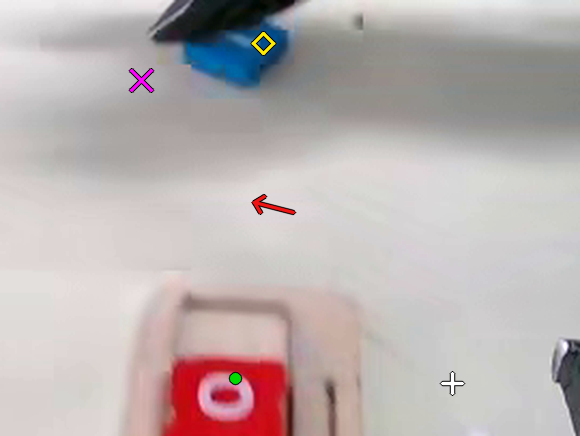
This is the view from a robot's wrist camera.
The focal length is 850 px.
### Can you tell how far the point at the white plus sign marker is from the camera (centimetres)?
23.7 centimeters.

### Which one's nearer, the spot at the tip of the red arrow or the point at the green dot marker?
The point at the green dot marker.

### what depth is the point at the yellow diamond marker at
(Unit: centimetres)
31.9 centimeters.

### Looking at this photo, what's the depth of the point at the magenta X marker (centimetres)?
31.4 centimeters.

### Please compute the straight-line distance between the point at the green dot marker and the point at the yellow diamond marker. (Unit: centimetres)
14.6 centimeters.

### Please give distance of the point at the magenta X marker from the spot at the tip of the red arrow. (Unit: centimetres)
7.3 centimeters.

